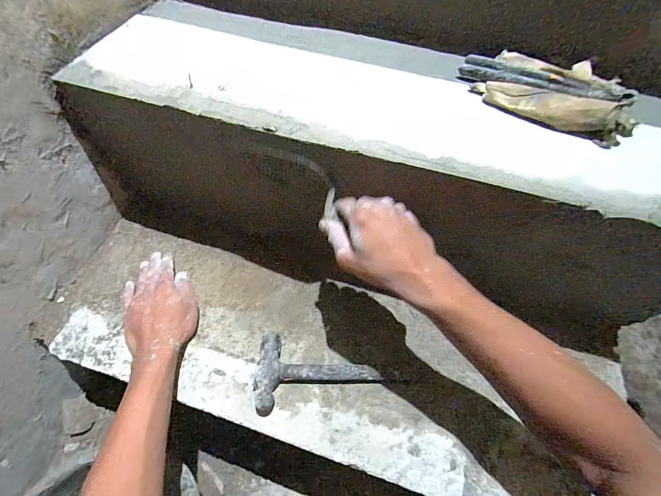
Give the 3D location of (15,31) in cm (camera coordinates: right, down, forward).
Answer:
(-35.9, -24.7, 36.1)

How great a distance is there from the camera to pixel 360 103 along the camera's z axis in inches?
17.43

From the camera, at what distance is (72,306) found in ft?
1.614

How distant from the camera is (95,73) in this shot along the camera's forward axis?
41.1 cm

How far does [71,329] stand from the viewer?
47.4cm

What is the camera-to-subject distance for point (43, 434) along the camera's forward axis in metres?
0.525

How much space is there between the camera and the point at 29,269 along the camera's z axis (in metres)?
0.445

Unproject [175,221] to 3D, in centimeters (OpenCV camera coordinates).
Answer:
(-27.4, -4.7, 55.8)

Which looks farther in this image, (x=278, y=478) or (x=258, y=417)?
(x=278, y=478)

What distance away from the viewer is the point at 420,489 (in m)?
0.383

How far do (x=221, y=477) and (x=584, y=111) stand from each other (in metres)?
0.786

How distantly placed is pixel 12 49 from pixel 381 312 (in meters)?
0.574

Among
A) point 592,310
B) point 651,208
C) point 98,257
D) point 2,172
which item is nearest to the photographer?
point 651,208

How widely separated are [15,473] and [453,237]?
75.7 centimetres

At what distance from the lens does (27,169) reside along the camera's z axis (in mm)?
410

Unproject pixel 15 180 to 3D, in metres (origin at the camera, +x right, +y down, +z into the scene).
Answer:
(-0.399, -0.085, 0.401)

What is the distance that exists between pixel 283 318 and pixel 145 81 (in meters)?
0.377

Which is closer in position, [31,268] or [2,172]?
[2,172]

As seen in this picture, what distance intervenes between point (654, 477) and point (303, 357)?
14.57 inches

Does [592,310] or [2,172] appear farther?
[592,310]

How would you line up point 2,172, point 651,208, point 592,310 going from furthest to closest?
point 592,310 → point 2,172 → point 651,208

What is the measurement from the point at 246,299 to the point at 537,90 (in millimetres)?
505

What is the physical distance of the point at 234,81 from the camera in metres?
0.426
